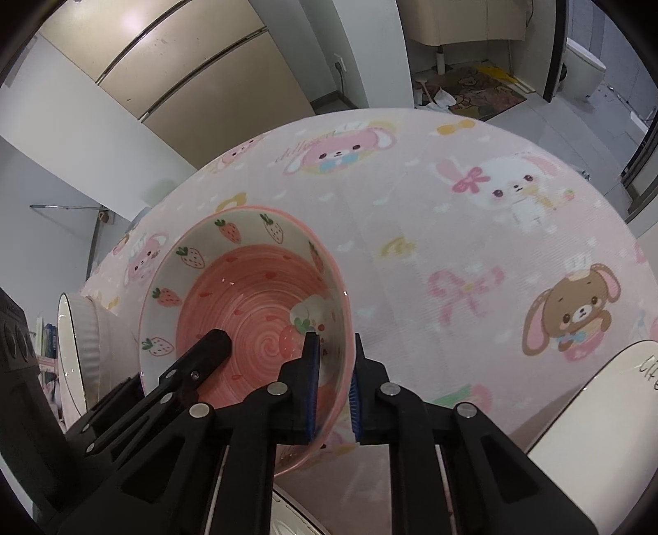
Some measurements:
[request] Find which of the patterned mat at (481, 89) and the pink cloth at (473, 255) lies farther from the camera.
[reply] the patterned mat
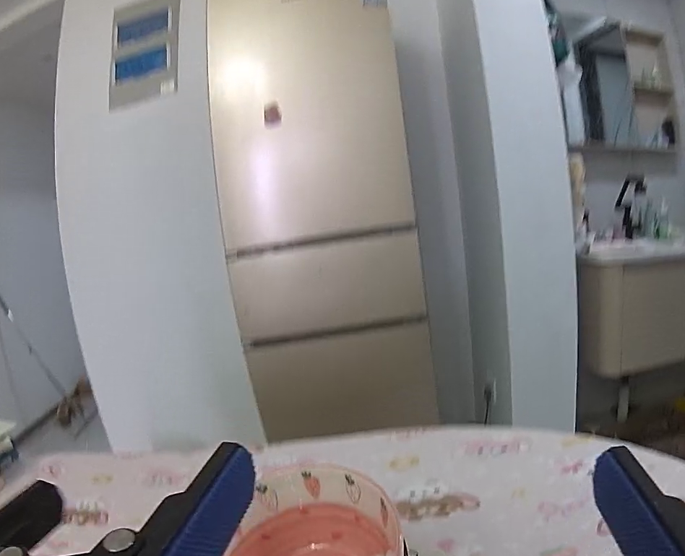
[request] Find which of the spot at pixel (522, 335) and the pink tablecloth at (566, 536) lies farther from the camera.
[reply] the spot at pixel (522, 335)
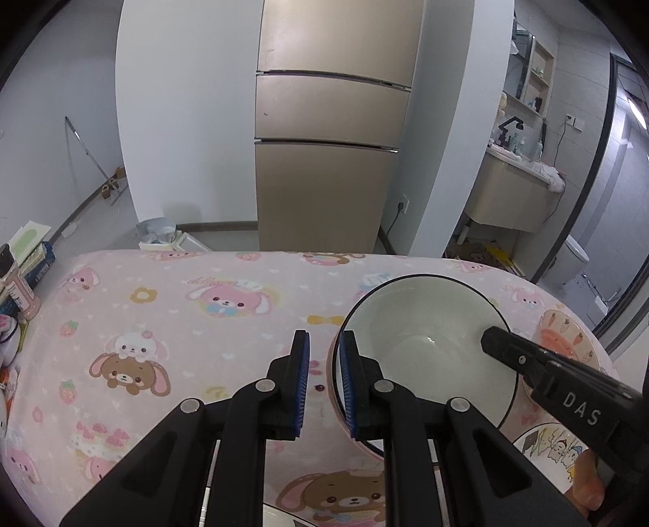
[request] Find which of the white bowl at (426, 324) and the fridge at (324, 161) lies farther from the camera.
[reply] the fridge
